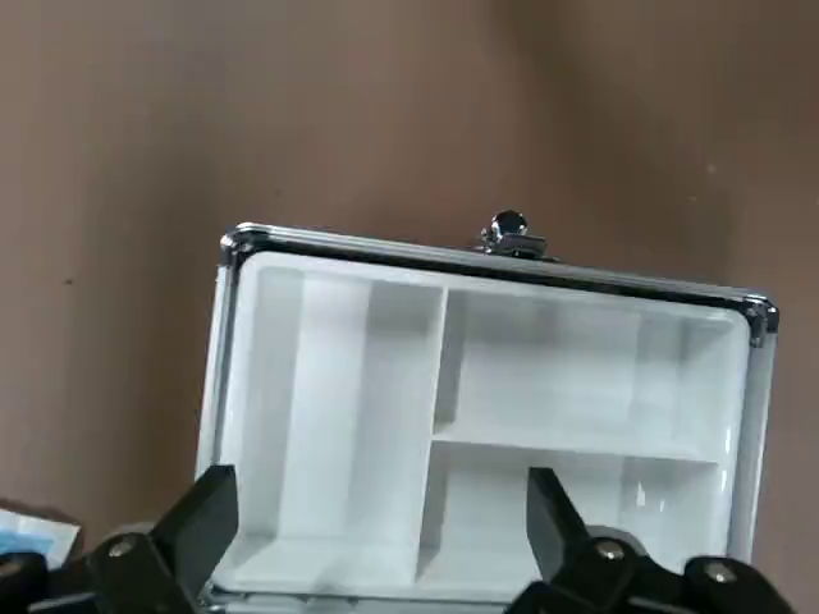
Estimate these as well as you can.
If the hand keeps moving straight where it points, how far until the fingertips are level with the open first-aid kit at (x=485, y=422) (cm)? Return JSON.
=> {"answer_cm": 9.2}
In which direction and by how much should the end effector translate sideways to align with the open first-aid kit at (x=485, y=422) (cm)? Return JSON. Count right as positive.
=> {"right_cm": 4.4}
